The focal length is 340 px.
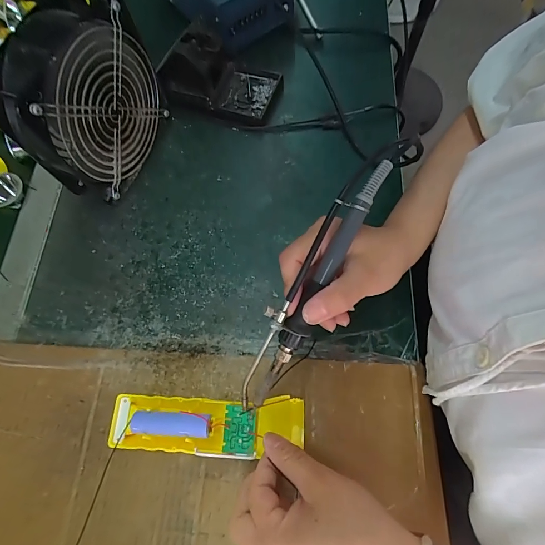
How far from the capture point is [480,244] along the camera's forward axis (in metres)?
0.212

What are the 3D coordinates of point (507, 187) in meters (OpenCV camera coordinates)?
(0.145, -0.053, 0.208)

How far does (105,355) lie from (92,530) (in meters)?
0.137

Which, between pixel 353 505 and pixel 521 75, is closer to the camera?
pixel 353 505

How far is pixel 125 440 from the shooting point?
276 mm

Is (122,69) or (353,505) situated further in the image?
(122,69)

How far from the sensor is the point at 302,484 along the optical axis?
0.220 meters

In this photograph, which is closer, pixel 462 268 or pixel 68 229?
pixel 462 268

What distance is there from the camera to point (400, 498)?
259 millimetres

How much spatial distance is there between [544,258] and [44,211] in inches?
17.05

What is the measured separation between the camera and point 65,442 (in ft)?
0.954

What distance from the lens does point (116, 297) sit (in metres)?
0.339

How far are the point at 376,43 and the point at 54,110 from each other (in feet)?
1.173

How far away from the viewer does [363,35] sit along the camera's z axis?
39.6cm

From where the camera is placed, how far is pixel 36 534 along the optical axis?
0.879 feet

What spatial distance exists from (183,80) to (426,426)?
41.3 cm

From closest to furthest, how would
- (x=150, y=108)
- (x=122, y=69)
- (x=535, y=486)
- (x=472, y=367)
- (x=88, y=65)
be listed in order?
(x=535, y=486) < (x=472, y=367) < (x=88, y=65) < (x=122, y=69) < (x=150, y=108)

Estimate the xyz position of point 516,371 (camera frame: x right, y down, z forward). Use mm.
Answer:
(133, 54, 184)

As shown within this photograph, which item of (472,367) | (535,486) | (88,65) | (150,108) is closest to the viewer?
(535,486)

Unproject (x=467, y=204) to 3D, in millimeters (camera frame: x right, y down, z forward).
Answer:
(137, -48, 237)

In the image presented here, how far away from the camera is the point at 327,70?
0.446 m

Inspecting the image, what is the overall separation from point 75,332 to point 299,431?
23.0 centimetres

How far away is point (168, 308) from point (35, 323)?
128 millimetres
